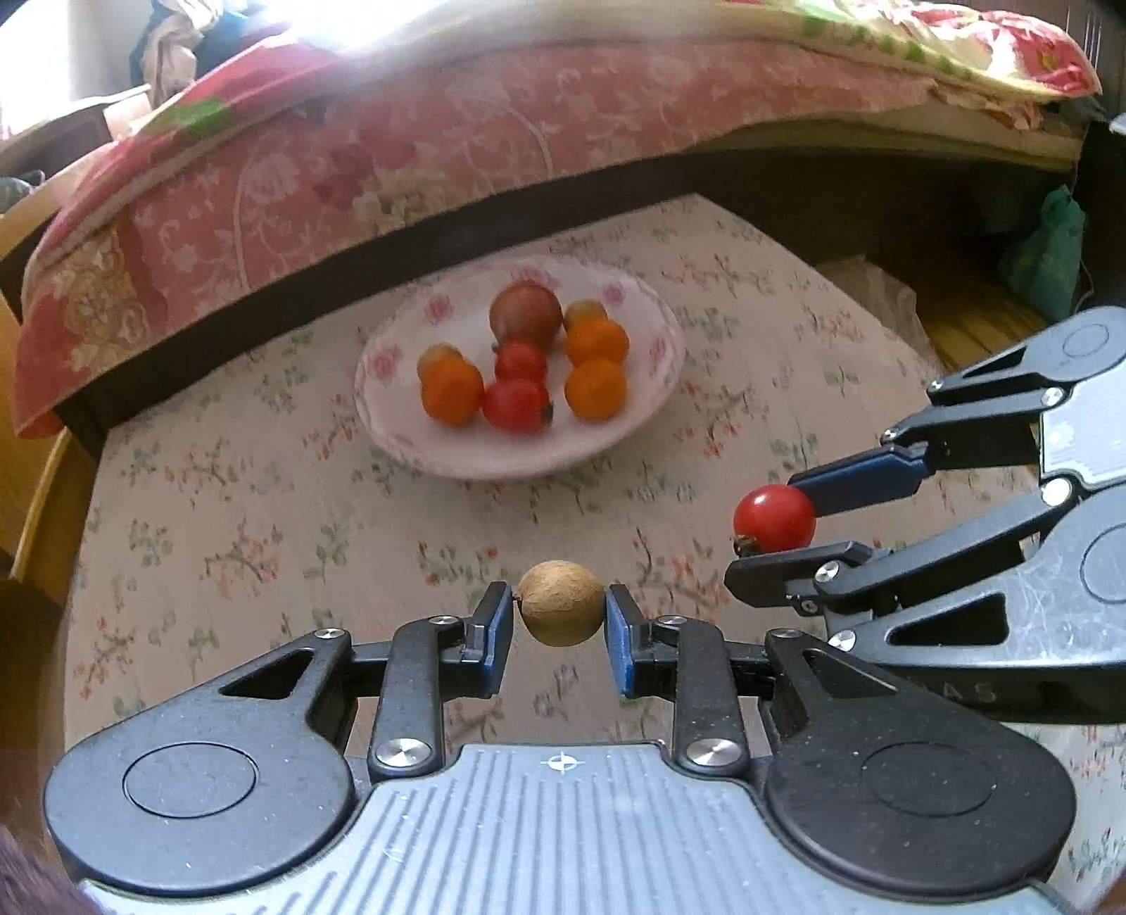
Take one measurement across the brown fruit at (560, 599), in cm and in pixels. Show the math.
Physical size: about 2.6 cm
Opposite edges: (560, 560), (560, 647)
Size in pixels = 647 - 560 = 87 px
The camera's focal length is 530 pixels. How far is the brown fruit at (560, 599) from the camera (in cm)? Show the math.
Depth = focal length * physical size / size in pixels = 530 * 2.6 / 87 = 15.8 cm
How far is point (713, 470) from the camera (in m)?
0.26
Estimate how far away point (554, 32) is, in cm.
30.4
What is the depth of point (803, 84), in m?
0.36
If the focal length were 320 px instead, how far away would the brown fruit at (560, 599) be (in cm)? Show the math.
Depth = focal length * physical size / size in pixels = 320 * 2.6 / 87 = 9.6 cm
